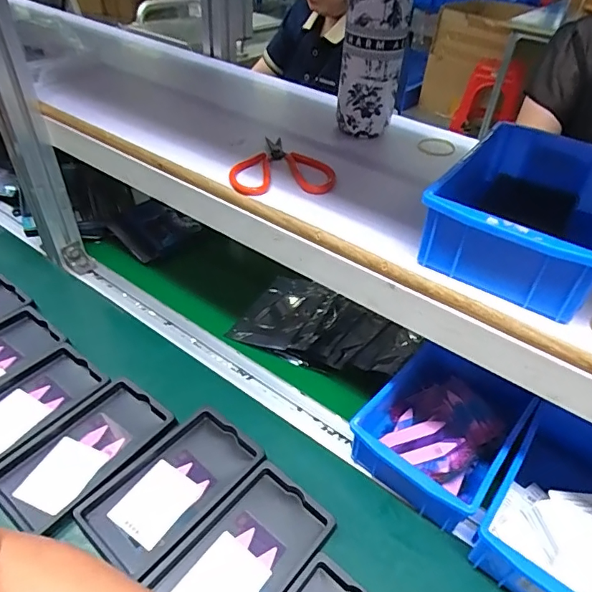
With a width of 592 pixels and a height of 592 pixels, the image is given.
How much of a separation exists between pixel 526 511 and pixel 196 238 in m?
0.562

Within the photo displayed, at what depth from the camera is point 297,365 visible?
586mm

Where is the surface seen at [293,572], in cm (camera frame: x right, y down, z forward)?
(-0.2, 23.7, 40.2)

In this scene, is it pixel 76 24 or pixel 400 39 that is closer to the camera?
pixel 400 39

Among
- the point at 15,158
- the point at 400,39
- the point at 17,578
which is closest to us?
the point at 17,578

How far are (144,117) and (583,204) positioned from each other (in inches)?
21.40

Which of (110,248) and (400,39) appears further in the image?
(110,248)

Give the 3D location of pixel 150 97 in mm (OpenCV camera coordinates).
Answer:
(-196, -269, 642)

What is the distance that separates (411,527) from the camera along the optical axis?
438 mm

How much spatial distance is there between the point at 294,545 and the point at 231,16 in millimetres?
741

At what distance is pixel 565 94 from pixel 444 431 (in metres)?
0.670

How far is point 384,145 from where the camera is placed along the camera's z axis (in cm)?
53.9

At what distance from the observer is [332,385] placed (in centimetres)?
57.0

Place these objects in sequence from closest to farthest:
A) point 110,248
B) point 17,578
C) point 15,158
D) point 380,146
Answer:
point 17,578 < point 380,146 < point 15,158 < point 110,248

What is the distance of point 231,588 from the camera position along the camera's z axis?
39.7 centimetres

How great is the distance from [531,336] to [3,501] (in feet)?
1.581

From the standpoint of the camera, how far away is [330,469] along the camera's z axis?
490mm

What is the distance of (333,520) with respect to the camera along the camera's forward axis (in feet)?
1.416

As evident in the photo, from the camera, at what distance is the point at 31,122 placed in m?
0.589

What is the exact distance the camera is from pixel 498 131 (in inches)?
17.28

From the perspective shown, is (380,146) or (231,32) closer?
(380,146)

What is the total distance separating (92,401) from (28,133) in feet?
1.148

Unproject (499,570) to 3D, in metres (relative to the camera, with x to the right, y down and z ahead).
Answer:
(0.172, 0.232, 0.390)
